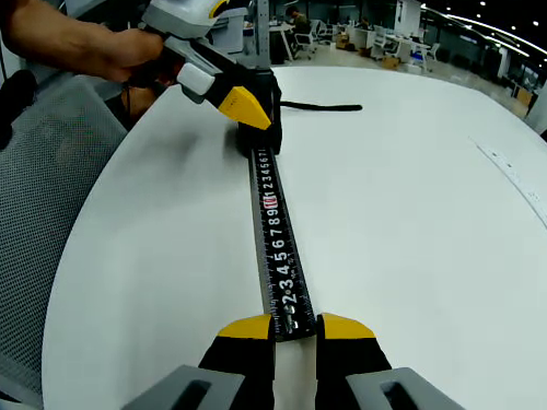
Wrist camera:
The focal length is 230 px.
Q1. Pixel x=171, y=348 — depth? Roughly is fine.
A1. 114 millimetres

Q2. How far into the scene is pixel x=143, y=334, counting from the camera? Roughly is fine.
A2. 119 millimetres

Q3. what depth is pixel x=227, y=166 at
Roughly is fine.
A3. 235 millimetres

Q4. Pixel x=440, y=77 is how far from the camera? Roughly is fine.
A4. 2936 millimetres

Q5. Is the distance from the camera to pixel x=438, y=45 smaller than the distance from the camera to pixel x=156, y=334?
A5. no

